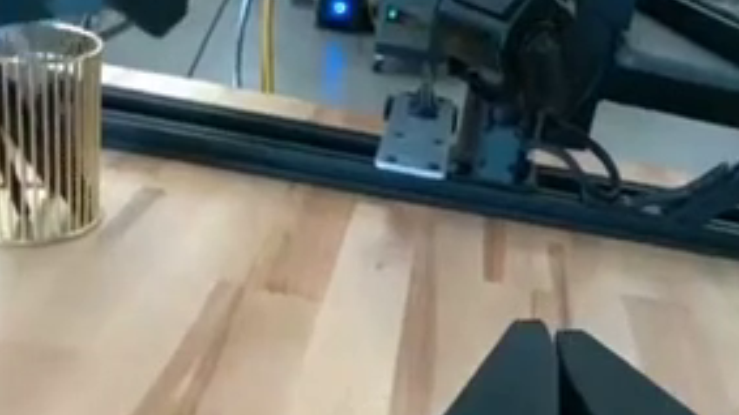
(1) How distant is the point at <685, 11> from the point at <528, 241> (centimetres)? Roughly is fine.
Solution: 57 centimetres
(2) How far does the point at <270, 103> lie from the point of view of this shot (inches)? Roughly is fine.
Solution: 28 inches
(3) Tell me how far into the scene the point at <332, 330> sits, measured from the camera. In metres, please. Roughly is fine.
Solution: 0.43 metres
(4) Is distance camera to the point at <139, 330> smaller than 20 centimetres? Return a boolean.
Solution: false
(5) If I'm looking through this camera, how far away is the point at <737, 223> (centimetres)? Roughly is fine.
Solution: 61 centimetres
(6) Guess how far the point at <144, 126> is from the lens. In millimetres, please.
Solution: 608 millimetres
